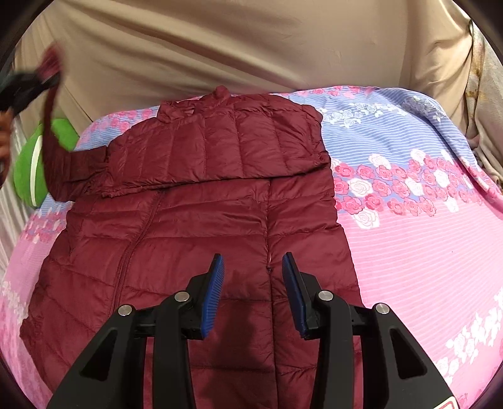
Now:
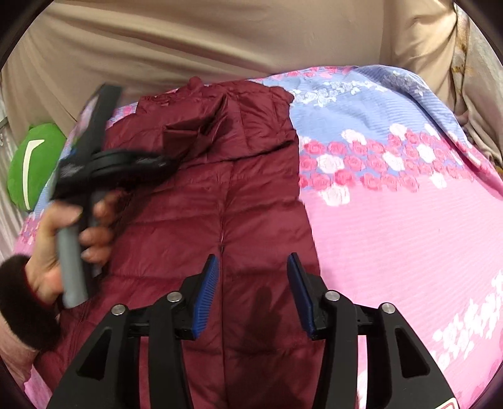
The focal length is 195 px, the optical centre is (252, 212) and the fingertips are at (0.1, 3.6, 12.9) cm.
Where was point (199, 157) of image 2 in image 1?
[234, 172]
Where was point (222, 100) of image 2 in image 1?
[256, 115]
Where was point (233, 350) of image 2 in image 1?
[287, 367]
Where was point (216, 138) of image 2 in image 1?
[251, 155]
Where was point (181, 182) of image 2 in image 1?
[216, 197]
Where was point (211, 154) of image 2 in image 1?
[247, 170]
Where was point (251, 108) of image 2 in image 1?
[285, 127]
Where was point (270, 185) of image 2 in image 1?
[311, 208]
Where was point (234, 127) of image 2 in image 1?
[270, 144]
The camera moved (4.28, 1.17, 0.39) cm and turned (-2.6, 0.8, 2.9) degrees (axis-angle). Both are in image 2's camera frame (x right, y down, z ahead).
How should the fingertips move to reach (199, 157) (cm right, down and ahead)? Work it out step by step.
Match in image 1: (234, 172)
Lens distortion: too large to triangulate
Estimated depth: about 26.0 cm
Right of the camera: about -7.4 cm
Down from the camera: about -7.7 cm
Offset = (right, down, depth) - fingertips = (-7.4, -7.7, 26.0) - (0.1, 3.6, 12.9) = (-7.5, -11.3, 13.1) cm
Is that point where the fingertips would close? no
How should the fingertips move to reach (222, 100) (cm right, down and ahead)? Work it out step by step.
Match in image 1: (256, 115)
Lens distortion: too large to triangulate
Estimated depth: about 27.3 cm
Right of the camera: about -4.8 cm
Down from the camera: about -18.0 cm
Offset = (right, down, depth) - fingertips = (-4.8, -18.0, 27.3) - (0.1, 3.6, 12.9) = (-4.9, -21.6, 14.4) cm
Is that point where the fingertips would close? no
